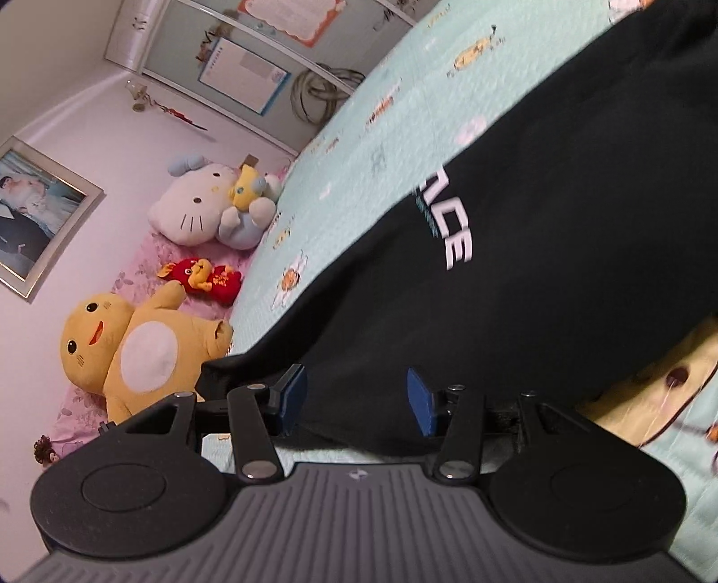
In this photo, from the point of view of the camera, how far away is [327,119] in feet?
7.193

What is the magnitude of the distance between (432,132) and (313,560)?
1.623ft

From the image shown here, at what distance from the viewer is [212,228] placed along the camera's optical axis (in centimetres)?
130.4

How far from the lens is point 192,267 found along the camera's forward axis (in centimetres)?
121.4

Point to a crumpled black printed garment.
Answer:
[516,269]

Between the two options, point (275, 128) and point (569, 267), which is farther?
point (275, 128)

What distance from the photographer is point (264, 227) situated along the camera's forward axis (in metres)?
1.343

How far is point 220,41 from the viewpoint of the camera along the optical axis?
1.675 m

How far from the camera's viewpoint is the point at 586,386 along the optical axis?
12.6 cm

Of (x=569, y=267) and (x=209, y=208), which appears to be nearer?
(x=569, y=267)

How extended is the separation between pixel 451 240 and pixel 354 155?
0.553 m

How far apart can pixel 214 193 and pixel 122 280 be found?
0.544 metres

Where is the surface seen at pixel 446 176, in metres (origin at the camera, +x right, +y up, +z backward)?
(0.074, 0.100, -0.273)

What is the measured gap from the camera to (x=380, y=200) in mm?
480

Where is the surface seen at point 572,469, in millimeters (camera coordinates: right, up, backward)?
(42, -35, -50)

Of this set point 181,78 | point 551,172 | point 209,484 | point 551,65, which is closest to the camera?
point 209,484

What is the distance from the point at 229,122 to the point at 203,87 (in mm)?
367

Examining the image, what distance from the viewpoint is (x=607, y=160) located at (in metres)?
0.145
